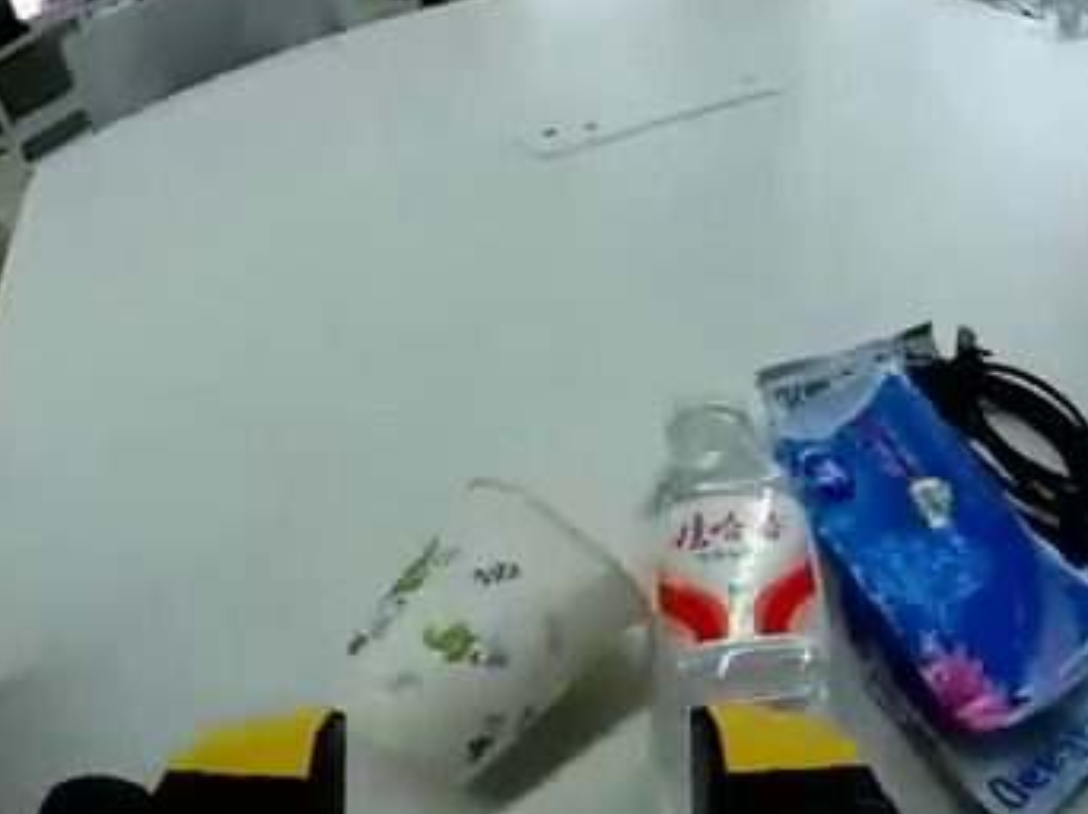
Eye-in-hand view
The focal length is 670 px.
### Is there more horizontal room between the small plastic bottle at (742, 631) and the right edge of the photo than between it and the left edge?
No

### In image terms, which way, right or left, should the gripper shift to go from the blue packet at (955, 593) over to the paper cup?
Left

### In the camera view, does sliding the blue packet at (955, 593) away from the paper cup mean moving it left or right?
Right

